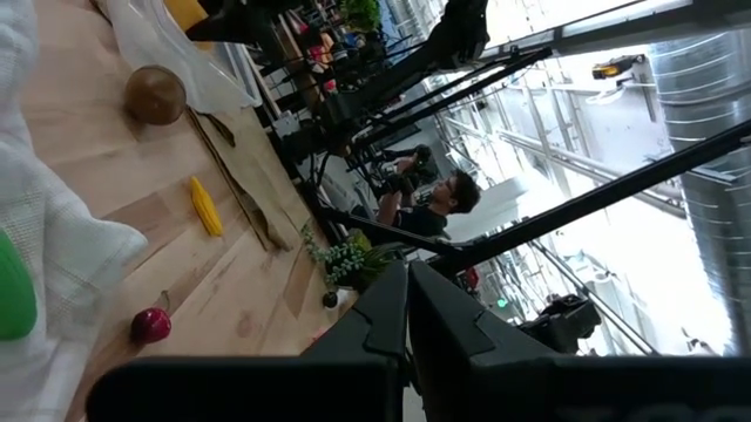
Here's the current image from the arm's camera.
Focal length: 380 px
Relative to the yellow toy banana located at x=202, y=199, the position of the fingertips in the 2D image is lower.
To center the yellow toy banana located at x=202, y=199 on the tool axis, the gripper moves 7.5 inches left and 2.5 inches down.
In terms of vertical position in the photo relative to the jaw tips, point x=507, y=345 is further down.
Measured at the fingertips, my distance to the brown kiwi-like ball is 13.7 inches.
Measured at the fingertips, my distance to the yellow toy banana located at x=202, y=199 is 13.3 inches.
